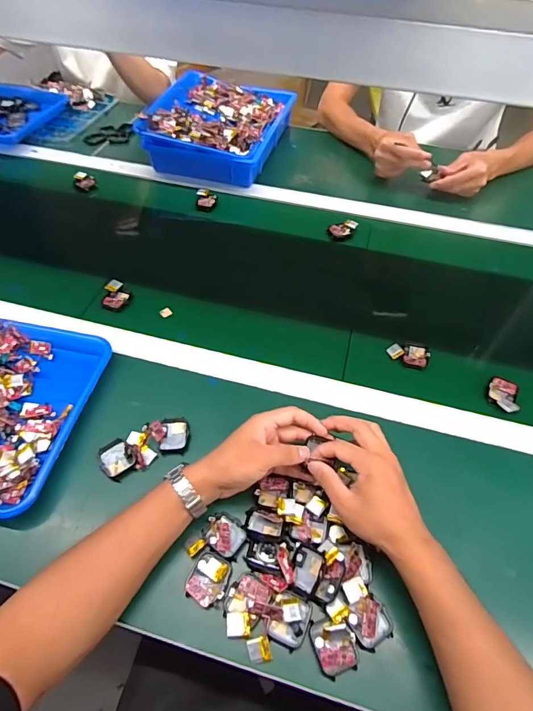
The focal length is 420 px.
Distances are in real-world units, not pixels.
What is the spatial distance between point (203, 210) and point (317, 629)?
2.305ft

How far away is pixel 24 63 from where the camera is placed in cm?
106.2

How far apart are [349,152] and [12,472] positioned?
2.886 ft

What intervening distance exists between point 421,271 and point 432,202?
0.255m

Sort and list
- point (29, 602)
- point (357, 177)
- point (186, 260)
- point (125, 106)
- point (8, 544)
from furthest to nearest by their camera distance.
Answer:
point (186, 260) → point (125, 106) → point (357, 177) → point (8, 544) → point (29, 602)

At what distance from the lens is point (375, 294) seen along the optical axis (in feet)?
3.738

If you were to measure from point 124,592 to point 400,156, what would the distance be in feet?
2.659

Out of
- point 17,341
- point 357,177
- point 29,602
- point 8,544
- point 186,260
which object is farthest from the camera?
point 186,260

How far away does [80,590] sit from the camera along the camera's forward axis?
36.5 cm

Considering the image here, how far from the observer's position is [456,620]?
35.3 centimetres

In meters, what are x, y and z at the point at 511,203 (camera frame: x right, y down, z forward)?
(0.578, -0.359, 0.982)

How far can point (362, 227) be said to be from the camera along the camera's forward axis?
0.772 m

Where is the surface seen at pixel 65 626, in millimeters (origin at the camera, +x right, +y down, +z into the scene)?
(-172, 231, 355)

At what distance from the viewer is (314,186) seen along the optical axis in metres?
0.846

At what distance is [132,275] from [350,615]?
115.1cm

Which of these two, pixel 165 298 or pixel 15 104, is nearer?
pixel 165 298

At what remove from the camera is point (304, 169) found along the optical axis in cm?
88.4

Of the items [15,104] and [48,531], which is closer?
[48,531]

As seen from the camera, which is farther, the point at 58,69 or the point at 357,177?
the point at 58,69

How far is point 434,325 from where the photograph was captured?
111.7 cm

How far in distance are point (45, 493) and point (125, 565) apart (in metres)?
0.152

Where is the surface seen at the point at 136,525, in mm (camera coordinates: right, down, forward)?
(-125, 163, 397)

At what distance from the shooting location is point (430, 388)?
576 millimetres
